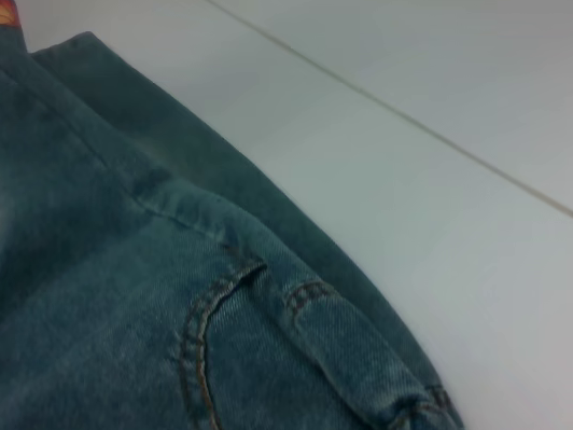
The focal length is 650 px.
- In this image, is the surface at (492, 380) over 61 centimeters away from the camera? (Y/N)
= N.
- What's the as-the-crow-flies distance from the surface at (296, 27) to the surface at (231, 191), in centimeters? Just the number.
= 22.0
- How far back from the lens is the surface at (151, 2), in centimeters? Just the number.
= 60.2
- When you look at this picture and think about how far things are from the camera, which would you say is nearer, the surface at (271, 151) or the surface at (296, 27)?
= surface at (271, 151)
- Tell me how far into the scene the surface at (541, 14) sits, measured from the camera. Report lengths in centimeters. Just the number.
= 56.4
- how far away is the surface at (231, 191) from the camera in this shot
Report lengths in centimeters. Just the number.
= 40.5
